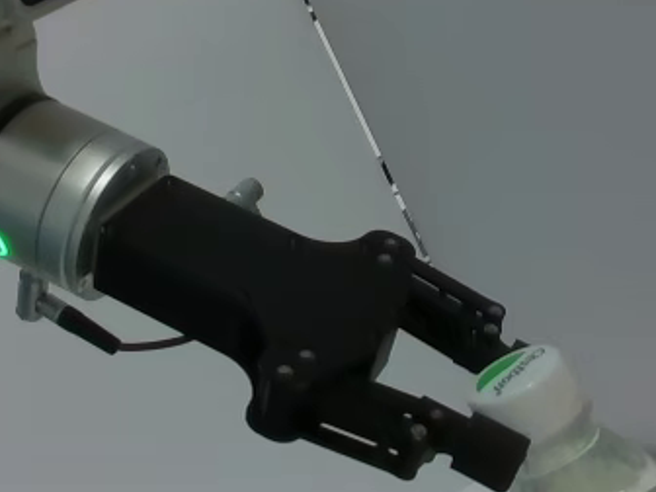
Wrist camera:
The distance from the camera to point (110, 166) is 373 millimetres.
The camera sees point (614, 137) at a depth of 731 millimetres.
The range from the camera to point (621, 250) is 770 millimetres.
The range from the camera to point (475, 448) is 368 millimetres.
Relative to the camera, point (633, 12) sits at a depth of 674 millimetres.
